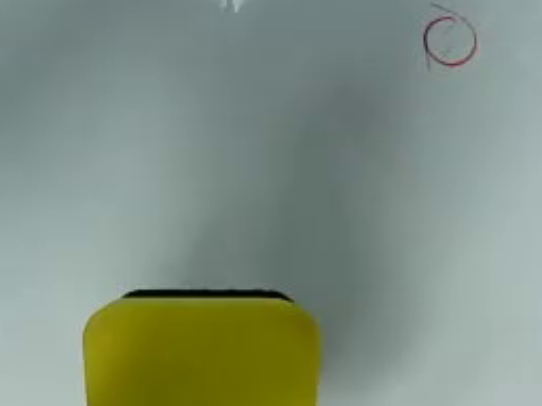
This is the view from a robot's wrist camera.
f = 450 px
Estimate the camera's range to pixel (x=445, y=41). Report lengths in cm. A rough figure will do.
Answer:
Somewhere near 22 centimetres.
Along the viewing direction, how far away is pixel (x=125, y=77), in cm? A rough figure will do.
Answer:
It's roughly 20 centimetres from the lens.
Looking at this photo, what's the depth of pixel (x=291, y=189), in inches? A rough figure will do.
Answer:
8 inches, roughly.
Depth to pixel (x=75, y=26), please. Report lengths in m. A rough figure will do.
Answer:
About 0.21 metres from the camera.
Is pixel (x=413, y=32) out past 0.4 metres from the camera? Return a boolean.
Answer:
False
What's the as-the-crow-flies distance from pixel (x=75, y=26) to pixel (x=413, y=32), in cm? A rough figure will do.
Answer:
It's about 18 centimetres.
